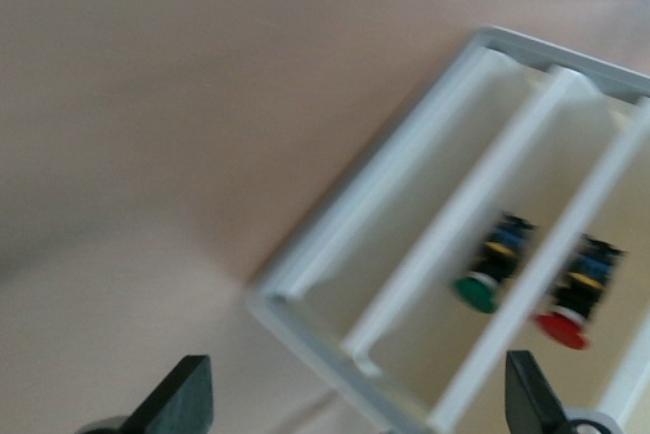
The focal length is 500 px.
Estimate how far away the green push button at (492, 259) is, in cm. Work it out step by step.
True span: about 7.6 cm
Endpoints: (469, 305), (515, 217)
Span in pixels = sqrt((515 - 469)^2 + (305 - 217)^2) = 99 px
Depth = focal length * true span / span in pixels = 500 * 7.6 / 99 = 38.4 cm
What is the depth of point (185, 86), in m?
0.236
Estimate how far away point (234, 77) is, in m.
0.254
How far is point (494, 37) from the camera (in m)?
0.389
